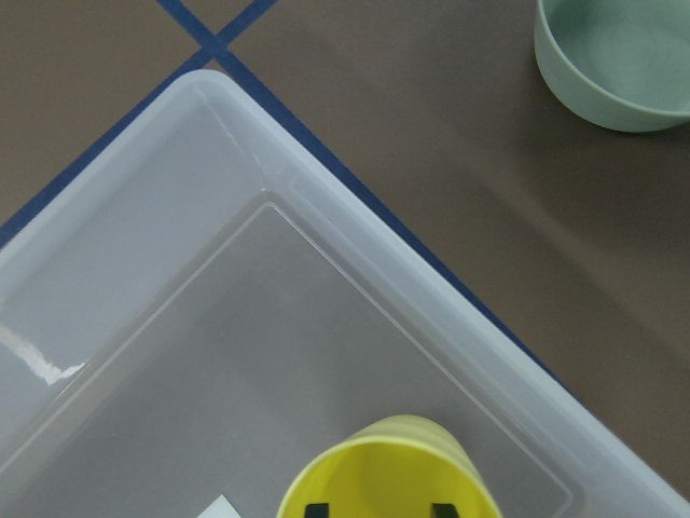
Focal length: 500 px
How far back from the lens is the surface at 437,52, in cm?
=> 27.5 cm
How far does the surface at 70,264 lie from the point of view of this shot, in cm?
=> 19.6 cm
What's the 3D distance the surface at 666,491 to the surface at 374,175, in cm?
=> 18.3 cm
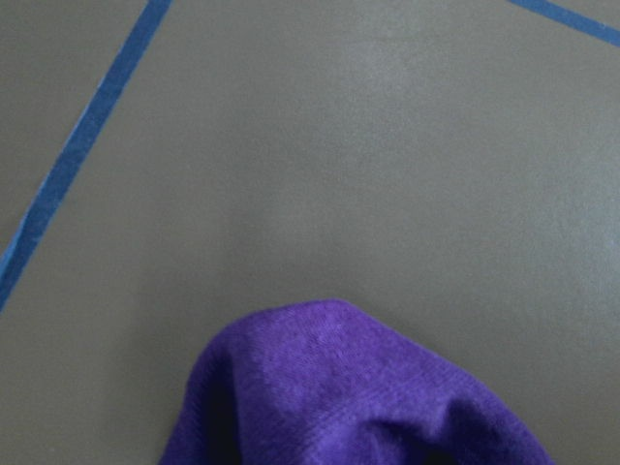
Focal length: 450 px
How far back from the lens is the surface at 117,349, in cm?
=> 17.2 cm
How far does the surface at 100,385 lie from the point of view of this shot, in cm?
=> 16.9 cm
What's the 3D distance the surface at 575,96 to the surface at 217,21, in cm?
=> 18.5 cm
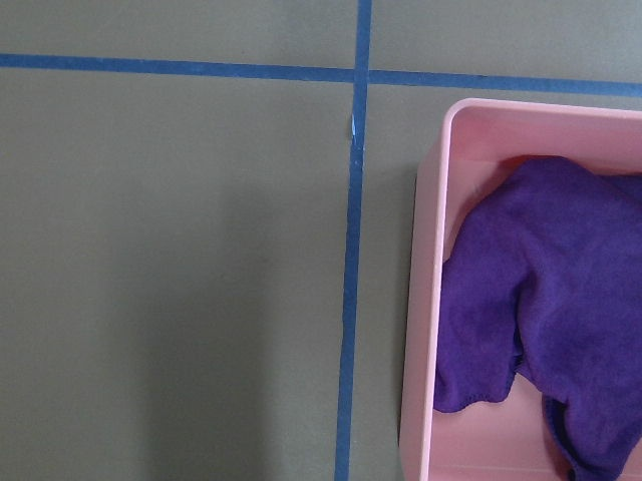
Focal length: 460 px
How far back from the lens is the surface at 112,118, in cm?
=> 34.1 cm
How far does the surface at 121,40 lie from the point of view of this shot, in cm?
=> 34.2 cm
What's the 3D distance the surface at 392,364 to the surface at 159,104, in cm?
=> 25.6 cm
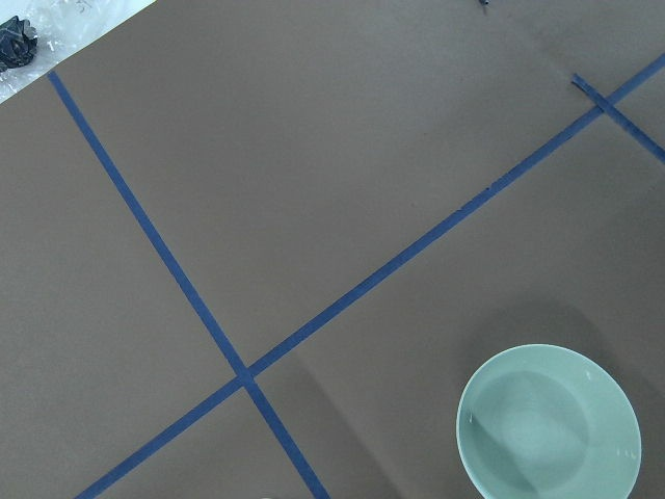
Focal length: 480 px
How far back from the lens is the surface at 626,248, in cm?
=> 39.8 cm
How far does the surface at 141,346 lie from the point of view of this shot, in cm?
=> 41.6 cm
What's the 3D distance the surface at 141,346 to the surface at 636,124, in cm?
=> 47.8 cm
